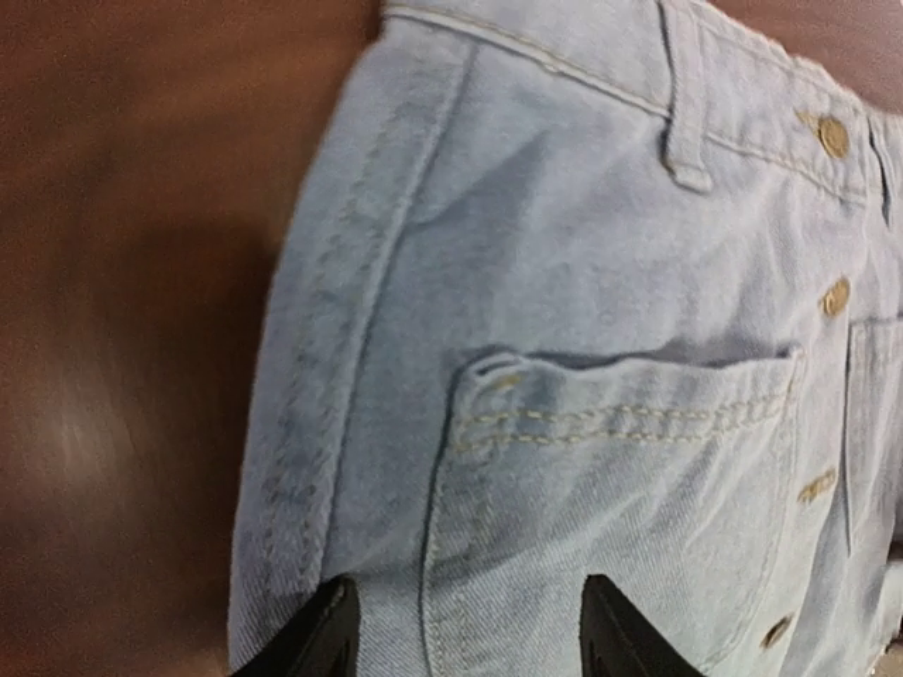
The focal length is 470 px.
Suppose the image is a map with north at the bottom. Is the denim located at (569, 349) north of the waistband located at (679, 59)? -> yes
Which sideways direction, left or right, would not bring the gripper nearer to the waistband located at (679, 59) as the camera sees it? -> left
